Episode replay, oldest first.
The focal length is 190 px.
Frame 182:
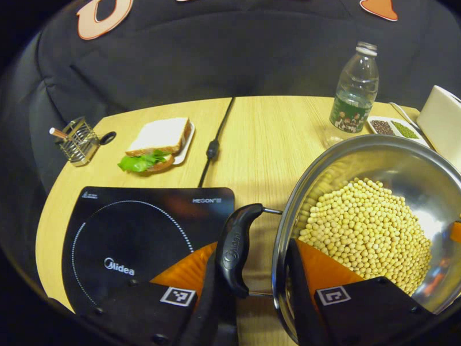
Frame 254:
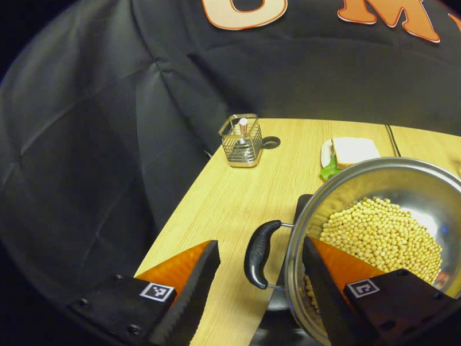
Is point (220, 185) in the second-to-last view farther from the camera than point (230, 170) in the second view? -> no
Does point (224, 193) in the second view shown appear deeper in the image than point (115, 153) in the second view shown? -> no
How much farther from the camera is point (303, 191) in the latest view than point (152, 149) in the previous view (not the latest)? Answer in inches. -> 4 in
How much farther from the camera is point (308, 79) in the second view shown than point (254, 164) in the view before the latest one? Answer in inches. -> 9 in
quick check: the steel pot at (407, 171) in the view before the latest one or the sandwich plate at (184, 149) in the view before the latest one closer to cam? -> the steel pot
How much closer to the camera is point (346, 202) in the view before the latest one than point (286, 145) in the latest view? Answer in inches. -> 13 in
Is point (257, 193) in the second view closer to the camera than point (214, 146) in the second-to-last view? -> no
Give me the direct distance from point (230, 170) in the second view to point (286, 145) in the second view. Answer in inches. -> approximately 7 in
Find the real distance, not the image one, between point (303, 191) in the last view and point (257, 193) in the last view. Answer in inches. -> approximately 4 in
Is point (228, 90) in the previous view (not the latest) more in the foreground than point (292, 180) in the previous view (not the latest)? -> no
